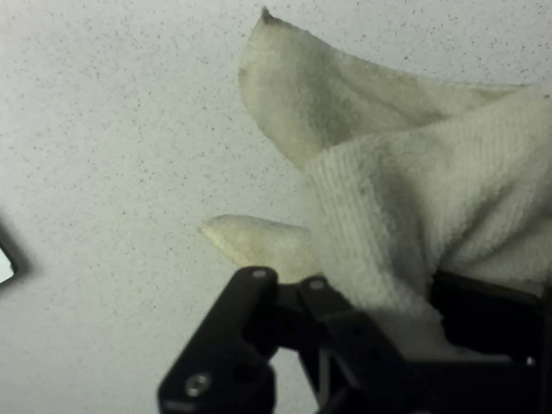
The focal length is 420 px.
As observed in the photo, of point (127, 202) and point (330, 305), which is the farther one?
point (127, 202)

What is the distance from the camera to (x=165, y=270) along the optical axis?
400 millimetres

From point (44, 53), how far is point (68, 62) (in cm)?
2.1

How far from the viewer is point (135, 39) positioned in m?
0.34

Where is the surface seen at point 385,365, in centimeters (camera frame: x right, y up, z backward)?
(2.2, -3.2, -8.3)

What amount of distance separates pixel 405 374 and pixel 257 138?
281 mm

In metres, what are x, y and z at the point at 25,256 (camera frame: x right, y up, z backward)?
(-0.238, -0.048, -0.427)

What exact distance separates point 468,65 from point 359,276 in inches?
9.47

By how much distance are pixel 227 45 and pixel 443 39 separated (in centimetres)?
15.8

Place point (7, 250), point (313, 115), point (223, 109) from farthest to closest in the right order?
point (7, 250) → point (223, 109) → point (313, 115)

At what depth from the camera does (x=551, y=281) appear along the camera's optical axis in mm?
127

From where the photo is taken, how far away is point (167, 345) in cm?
42.8

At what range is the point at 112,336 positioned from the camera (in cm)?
43.7

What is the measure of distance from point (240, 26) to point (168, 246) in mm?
199

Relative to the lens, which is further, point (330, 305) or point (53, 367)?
point (53, 367)

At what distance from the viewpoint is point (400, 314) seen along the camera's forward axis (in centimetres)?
9.9

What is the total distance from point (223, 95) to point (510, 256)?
260 mm

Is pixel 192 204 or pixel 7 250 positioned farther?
pixel 7 250

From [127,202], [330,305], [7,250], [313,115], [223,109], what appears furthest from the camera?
[7,250]

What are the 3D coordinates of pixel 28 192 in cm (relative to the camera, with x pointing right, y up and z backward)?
(-22.2, 1.3, -40.4)

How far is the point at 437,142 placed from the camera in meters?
0.14

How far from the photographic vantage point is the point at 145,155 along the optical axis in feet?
1.21

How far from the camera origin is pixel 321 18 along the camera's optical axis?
1.000ft
